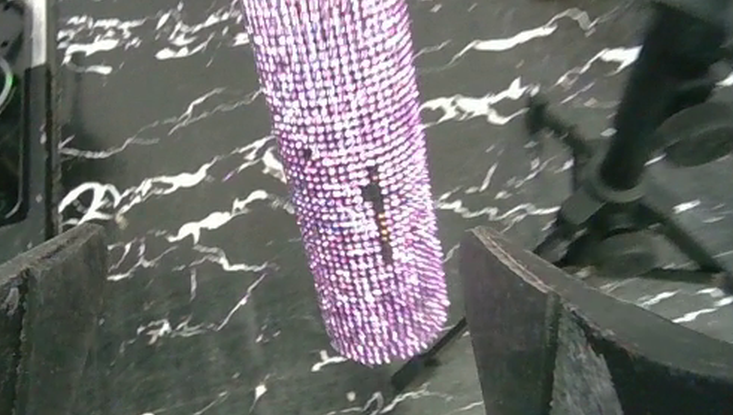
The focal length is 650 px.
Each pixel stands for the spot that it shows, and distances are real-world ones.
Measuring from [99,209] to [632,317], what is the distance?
332 millimetres

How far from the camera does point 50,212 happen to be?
36.7cm

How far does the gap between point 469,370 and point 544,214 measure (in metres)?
0.090

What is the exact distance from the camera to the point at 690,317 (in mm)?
306

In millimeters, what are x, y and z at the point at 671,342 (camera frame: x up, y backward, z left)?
(-16, -82, -37)

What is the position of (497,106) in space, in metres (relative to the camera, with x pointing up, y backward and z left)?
(0.058, -0.373, -0.074)

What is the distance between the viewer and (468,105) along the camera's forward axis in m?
0.375

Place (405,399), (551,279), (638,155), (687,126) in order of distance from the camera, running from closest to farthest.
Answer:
(551,279)
(687,126)
(638,155)
(405,399)

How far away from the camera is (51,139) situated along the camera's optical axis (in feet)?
1.302

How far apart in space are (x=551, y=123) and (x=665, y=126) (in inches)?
7.29

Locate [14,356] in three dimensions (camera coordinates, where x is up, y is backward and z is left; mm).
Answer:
(-24, -100, 56)

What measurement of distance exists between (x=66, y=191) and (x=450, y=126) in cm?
22.9

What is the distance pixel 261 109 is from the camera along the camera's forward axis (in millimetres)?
388

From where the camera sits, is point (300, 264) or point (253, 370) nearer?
point (253, 370)

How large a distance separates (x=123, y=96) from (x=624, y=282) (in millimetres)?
311

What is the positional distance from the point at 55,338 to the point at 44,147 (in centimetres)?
31.5

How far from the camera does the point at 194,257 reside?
34.3 cm

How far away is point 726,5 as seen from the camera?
0.469 ft

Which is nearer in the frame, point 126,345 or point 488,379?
point 488,379

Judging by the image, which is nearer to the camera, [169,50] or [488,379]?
[488,379]

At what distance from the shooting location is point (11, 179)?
14.73 inches

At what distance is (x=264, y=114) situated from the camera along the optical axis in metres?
0.386

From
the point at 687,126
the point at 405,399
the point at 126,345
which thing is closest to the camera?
the point at 687,126
